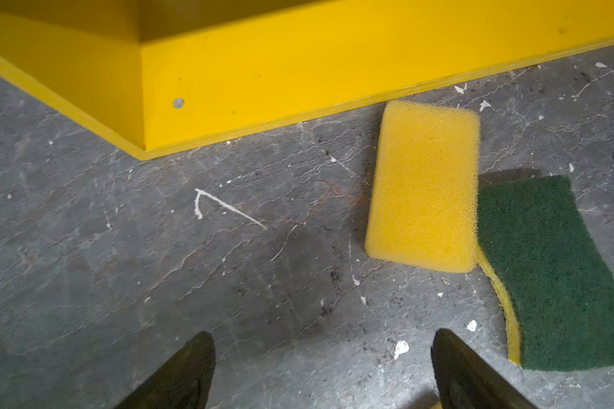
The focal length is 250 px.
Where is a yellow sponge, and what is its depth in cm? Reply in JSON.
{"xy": [422, 188], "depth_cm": 17.3}
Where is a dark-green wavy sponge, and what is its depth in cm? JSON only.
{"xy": [553, 273], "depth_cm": 15.6}
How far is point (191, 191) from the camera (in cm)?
20.9
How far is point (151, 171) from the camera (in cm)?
21.6
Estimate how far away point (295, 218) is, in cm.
19.9
